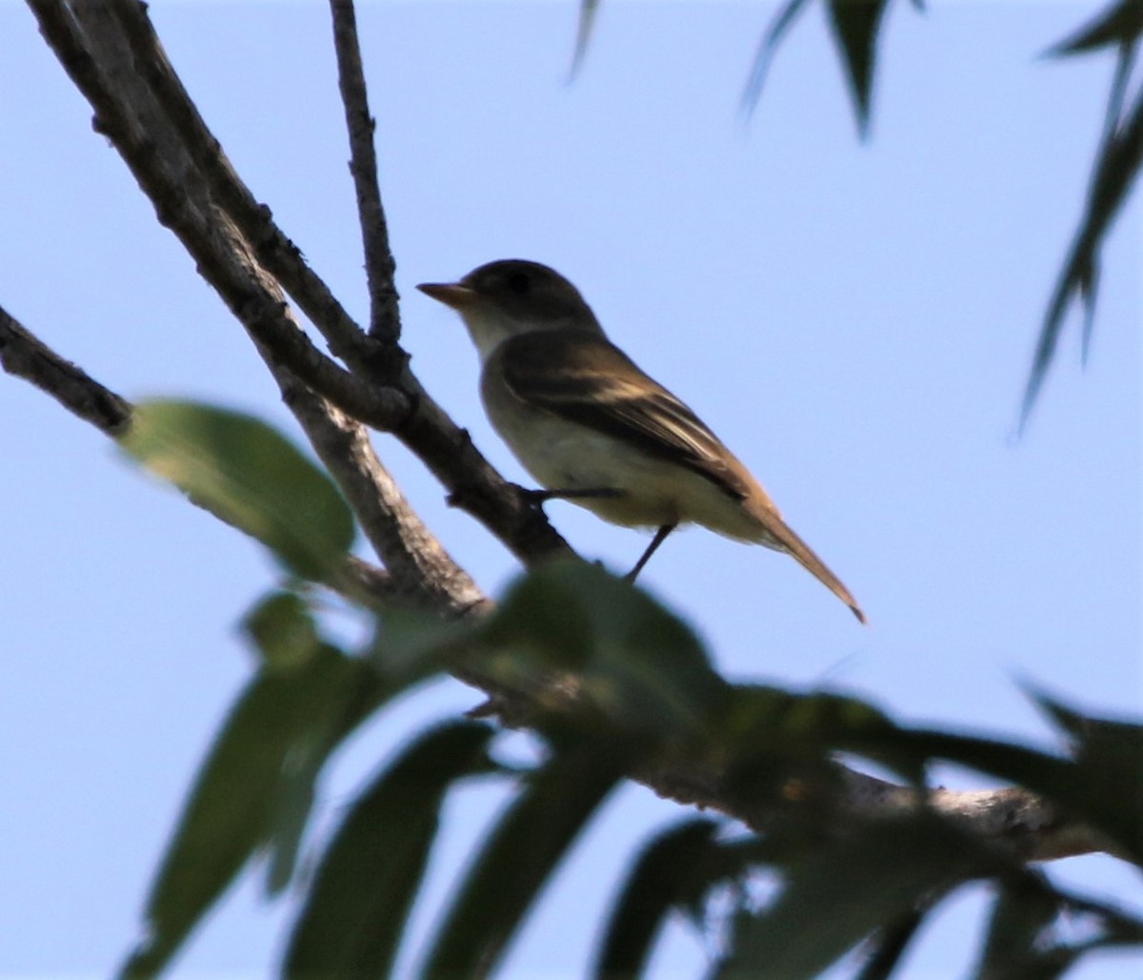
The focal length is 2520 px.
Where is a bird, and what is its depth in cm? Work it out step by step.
Position in the image: (606, 419)
Edges: (424, 282), (863, 622)
Apparent size = sqrt((863 - 424)^2 + (622 - 282)^2) = 555 px
True size ≈ 13.3 cm
Depth = focal length * true size / apparent size = 2520 * 13.3 / 555 = 60.4 cm
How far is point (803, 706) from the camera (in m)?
0.270
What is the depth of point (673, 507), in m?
0.587
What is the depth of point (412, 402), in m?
0.415
